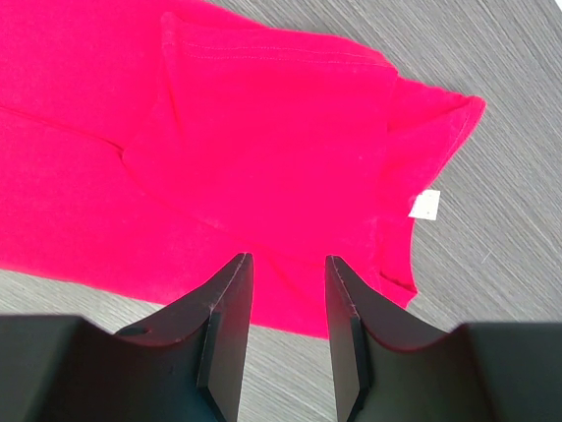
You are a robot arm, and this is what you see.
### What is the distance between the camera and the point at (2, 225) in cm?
25.5

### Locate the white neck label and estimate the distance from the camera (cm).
(425, 204), 32.8 centimeters

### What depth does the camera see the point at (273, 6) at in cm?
27.7

